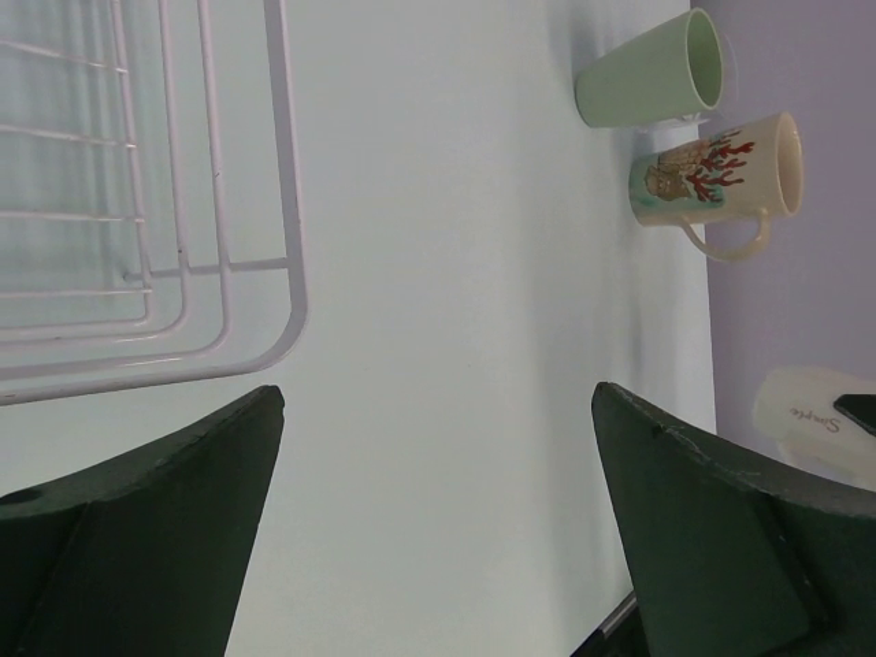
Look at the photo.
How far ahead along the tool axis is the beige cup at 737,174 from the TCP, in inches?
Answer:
Ignoring sideways offset, the beige cup at 737,174 is ahead of the fingertips along the tool axis by 12.9 inches.
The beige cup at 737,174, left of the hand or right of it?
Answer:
Compared with the jaws, the beige cup at 737,174 is off to the right.
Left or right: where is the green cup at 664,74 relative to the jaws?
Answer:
To grasp the green cup at 664,74, the jaws have to slide right.
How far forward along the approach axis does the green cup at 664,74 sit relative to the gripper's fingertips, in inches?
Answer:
The along-axis distance from the fingertips to the green cup at 664,74 works out to 13.7 inches.
